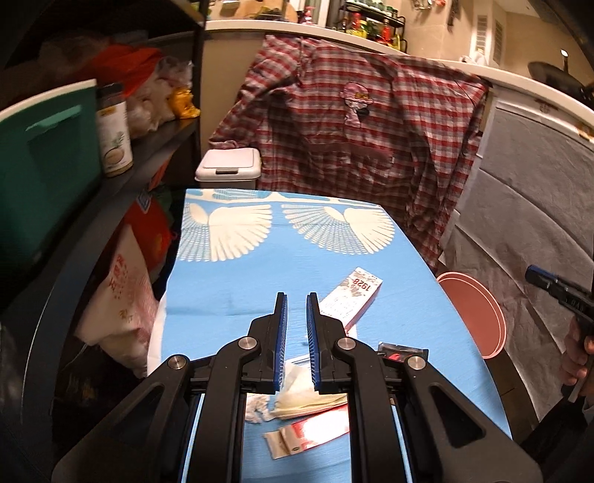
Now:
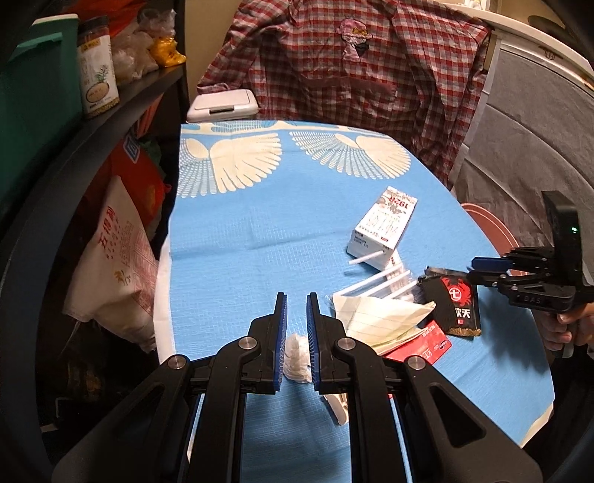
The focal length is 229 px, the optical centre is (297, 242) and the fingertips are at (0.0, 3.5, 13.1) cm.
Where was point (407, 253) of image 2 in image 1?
[364, 329]
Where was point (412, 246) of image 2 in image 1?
[371, 322]
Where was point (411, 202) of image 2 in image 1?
[375, 284]
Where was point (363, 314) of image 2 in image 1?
[300, 381]
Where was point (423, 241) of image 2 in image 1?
[384, 318]
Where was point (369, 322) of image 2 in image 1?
[304, 387]
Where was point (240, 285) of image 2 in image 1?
[216, 342]
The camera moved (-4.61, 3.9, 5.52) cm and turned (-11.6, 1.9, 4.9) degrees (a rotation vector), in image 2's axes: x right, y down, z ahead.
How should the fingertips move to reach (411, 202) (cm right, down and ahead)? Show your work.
Match in image 1: (375, 284)
Lens distortion: too large to triangulate
Depth ≈ 27.3 cm
Right of the camera ≈ 15.1 cm
Down from the camera ≈ -5.2 cm
From the fingertips = (right, down, depth) − fingertips = (15.1, -5.2, 27.3) − (0.0, 3.5, 13.1) = (15.1, -8.7, 14.2) cm
Between the fingers? no
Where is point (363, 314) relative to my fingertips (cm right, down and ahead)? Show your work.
Match in image 1: (300, 381)
Lens distortion: large, but it mostly cancels out here
Without the rotation = (300, 381) rotated by (11.6, -1.9, -4.9) degrees = (301, 323)
Shift in x = 301 − 363 = -62 px
Pixels from centre = 301 − 297 = 4 px
Depth = (focal length × move right − pixels from centre × move ahead) / shift = (229 × (-4.61) − 4 × 5.52) / (-62) = (-1055.69 − 22.08) / (-62) = -1077.77 / (-62) = 17.4 cm
Right of the camera ≈ 5.3 cm
Down from the camera ≈ 5.8 cm
From the fingertips = (right, down, depth) − fingertips = (5.3, 5.8, 17.4) − (0.0, 3.5, 13.1) = (5.3, 2.3, 4.3) cm
Between the fingers? no
